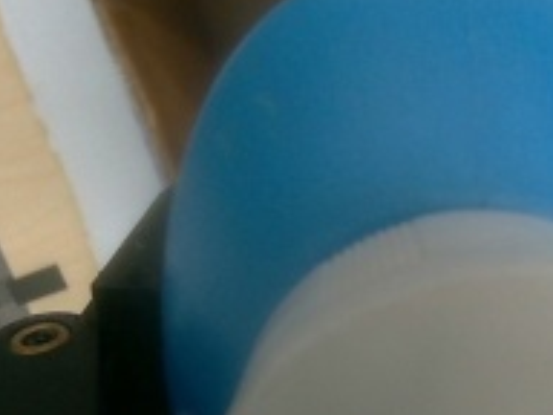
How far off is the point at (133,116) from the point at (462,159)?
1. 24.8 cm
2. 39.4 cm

2

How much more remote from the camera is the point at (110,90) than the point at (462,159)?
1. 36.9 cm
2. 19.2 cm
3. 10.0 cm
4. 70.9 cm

1

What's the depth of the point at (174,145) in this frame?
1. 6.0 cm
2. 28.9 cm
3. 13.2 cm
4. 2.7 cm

2

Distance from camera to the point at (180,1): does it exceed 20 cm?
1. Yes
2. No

1

